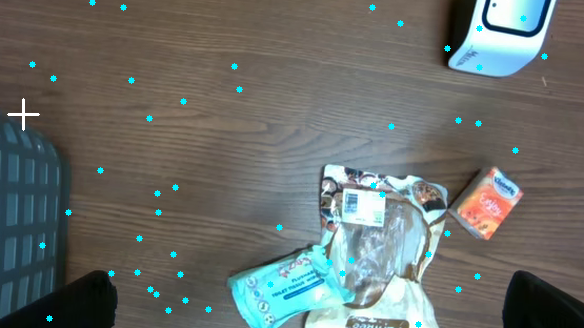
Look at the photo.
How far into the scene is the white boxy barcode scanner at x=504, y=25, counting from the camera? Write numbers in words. thirty-nine centimetres
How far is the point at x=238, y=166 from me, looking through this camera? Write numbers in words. forty-one centimetres
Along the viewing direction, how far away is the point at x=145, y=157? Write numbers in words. forty-one centimetres
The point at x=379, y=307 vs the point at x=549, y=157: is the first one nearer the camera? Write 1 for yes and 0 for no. 1
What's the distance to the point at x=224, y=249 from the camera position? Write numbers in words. forty centimetres
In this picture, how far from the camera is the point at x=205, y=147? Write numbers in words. forty-one centimetres
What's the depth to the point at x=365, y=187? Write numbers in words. forty-two centimetres
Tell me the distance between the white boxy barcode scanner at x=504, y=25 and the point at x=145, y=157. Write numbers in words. forty-four centimetres
